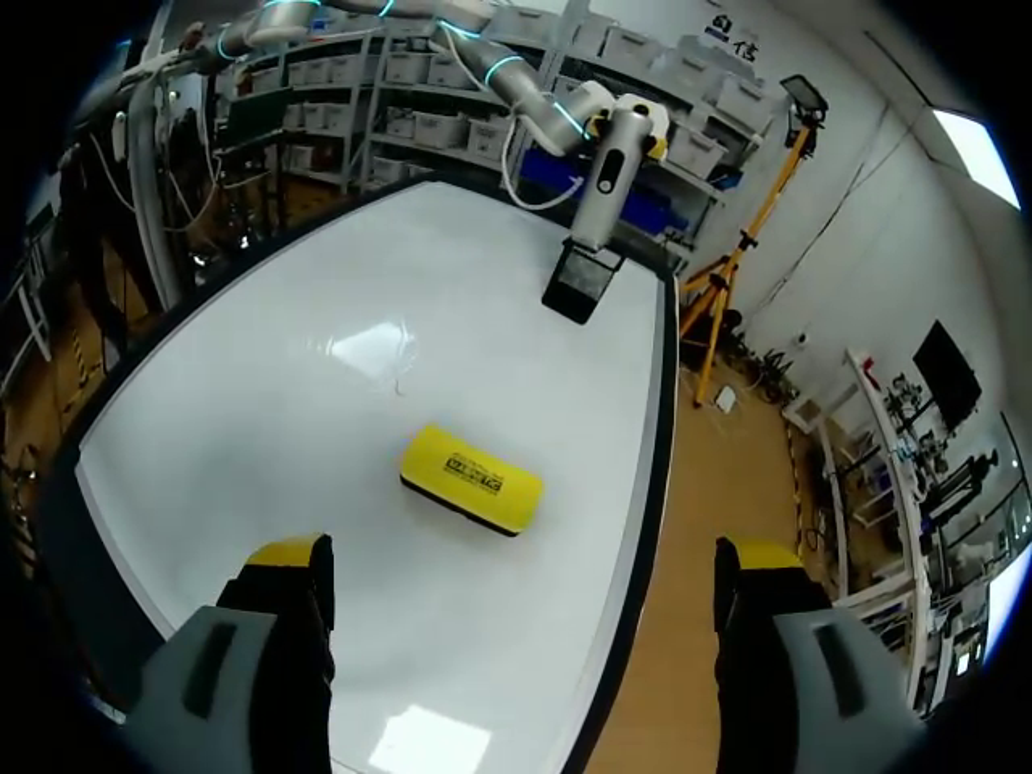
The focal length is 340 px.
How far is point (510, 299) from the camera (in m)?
0.451
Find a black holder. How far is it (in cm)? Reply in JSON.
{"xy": [581, 279], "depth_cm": 43.0}
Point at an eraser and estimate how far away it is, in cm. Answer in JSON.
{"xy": [470, 478], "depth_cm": 25.3}
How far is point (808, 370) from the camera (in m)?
2.153
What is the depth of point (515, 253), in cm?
53.7
